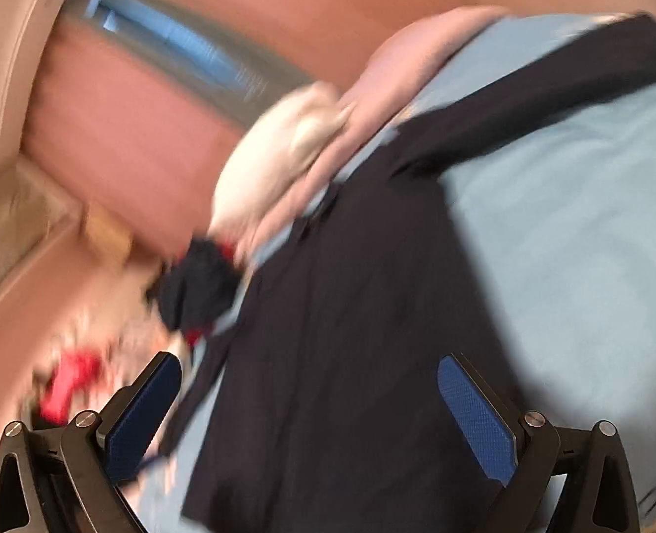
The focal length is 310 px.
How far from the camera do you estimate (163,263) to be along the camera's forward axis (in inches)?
66.51

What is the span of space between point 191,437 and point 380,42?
5.073ft

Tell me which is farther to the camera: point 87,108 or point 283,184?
point 87,108

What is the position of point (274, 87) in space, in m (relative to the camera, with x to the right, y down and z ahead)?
(-0.238, -0.832, 1.224)

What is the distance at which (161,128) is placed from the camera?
1.296m

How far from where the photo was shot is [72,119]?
1.156m

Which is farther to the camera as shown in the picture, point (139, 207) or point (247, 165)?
point (139, 207)

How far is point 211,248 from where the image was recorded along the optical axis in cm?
89.5

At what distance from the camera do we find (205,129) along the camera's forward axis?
52.13 inches

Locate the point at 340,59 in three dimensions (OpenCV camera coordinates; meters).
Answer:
(0.068, -0.936, 1.149)

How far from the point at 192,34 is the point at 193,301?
1.247 metres

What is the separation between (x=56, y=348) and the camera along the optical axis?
3.558ft

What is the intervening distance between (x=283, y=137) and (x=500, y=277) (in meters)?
0.680

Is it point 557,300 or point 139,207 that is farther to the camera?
point 139,207

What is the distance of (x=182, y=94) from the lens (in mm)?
1207

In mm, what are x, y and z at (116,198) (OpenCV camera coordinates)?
(-1270, -417, 1490)

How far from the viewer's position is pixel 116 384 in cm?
87.4

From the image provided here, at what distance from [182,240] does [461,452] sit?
1.809 metres

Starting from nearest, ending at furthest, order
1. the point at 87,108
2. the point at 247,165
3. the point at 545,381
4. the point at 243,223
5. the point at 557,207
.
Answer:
1. the point at 545,381
2. the point at 557,207
3. the point at 247,165
4. the point at 243,223
5. the point at 87,108

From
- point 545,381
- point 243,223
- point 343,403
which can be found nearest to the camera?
point 545,381

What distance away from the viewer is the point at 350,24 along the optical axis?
41.00 inches

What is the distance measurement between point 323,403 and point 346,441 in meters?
0.052

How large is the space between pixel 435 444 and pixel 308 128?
2.327 feet
